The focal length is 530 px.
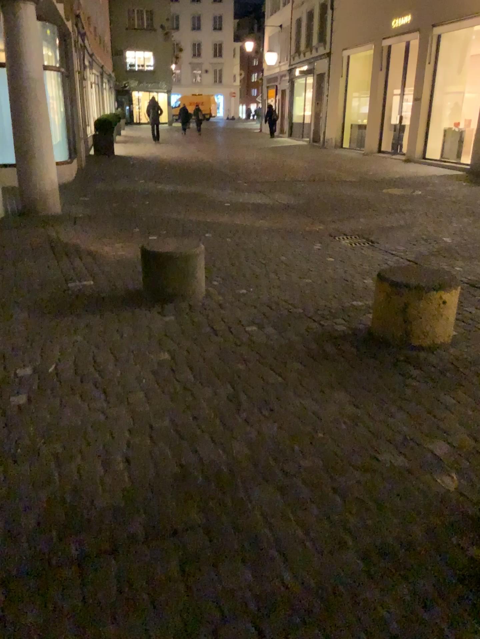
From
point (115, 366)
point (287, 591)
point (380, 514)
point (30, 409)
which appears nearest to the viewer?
point (287, 591)

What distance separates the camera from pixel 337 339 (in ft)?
11.1

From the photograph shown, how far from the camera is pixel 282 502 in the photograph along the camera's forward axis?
6.27 feet

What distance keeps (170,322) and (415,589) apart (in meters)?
2.40

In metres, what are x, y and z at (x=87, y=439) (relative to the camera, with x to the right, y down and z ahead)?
(-0.65, 0.55, 2.29)

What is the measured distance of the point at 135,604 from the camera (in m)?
1.50

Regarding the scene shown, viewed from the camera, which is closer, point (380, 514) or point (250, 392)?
point (380, 514)

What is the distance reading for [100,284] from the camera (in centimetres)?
441

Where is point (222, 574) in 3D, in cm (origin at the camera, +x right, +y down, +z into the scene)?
(-5, 79, 160)

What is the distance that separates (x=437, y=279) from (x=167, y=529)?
7.48 ft

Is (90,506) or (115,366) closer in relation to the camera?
(90,506)

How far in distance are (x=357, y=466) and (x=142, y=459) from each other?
0.86m

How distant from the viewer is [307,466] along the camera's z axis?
6.86 feet

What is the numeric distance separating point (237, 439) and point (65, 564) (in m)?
0.86

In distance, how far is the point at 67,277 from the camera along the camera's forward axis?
4613 mm

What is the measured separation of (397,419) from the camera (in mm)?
2465

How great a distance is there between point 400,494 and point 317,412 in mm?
635

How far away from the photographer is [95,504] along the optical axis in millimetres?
1898

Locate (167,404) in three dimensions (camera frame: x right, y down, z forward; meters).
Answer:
(-0.35, 0.44, 2.57)

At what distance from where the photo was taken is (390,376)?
2.90 meters

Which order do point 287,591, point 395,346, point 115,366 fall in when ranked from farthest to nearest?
point 395,346 → point 115,366 → point 287,591

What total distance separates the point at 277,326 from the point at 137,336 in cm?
92

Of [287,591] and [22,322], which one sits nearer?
[287,591]
